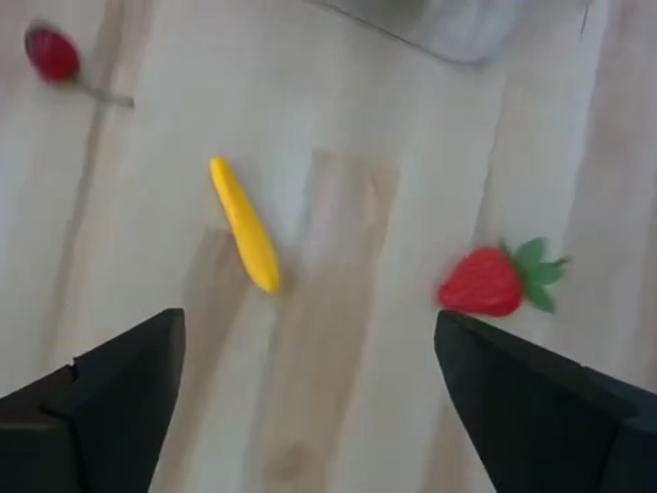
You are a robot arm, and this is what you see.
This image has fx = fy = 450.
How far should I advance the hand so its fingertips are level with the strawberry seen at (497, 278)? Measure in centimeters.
Projected onto the approach axis, the distance from the fingertips to the strawberry seen at (497, 278) comes to 8.0 cm.
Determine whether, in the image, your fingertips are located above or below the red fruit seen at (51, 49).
The fingertips appear below the red fruit seen at (51, 49) in the image.
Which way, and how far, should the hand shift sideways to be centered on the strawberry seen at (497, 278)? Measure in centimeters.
The lateral move that lines the hand up with the strawberry seen at (497, 278) is 8.7 cm right.
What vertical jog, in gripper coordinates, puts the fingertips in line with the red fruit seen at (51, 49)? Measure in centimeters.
The TCP, moving up or down in the gripper's frame to center on the red fruit seen at (51, 49), needs to go 7.2 cm up.
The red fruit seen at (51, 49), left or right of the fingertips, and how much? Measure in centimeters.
The side offset from the fingertips to the red fruit seen at (51, 49) works out to 10.5 cm left.
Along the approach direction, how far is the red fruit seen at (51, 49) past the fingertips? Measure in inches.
Only counting the approach direction, the red fruit seen at (51, 49) is forward of the fingertip plane by 4.3 in.
